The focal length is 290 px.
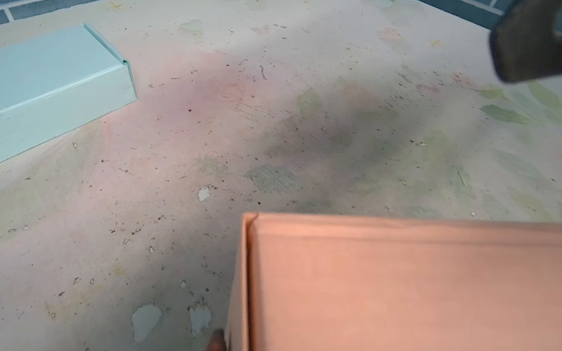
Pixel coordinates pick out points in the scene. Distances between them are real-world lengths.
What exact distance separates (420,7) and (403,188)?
414 millimetres

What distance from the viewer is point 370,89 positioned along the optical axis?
1.246 ft

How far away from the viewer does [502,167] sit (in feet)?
1.077

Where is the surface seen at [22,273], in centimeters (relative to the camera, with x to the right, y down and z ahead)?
(-18.5, 6.5, 18.2)

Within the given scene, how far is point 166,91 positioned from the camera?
322 millimetres

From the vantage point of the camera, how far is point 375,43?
1.495ft

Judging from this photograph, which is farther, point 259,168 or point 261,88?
point 261,88

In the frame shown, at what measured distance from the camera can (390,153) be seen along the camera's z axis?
315 mm

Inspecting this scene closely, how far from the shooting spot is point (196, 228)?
226 millimetres

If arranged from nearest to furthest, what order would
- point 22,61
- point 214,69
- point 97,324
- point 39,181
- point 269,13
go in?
point 97,324
point 39,181
point 22,61
point 214,69
point 269,13

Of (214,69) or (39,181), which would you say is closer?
(39,181)

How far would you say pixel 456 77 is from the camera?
16.67 inches

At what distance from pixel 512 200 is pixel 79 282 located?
1.219 ft

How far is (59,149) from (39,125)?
0.084 ft

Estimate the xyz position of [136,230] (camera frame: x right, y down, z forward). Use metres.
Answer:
(-0.116, 0.041, 0.216)

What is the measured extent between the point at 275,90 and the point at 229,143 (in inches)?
4.00

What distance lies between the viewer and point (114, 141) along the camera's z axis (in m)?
0.265

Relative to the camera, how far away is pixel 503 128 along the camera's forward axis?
370 mm

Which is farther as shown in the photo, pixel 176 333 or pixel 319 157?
pixel 319 157

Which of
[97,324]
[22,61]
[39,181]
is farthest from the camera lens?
[22,61]

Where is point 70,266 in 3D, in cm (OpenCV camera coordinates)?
(-15.3, 6.2, 19.1)

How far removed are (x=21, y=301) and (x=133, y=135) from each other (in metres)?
0.156

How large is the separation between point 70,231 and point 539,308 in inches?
10.22
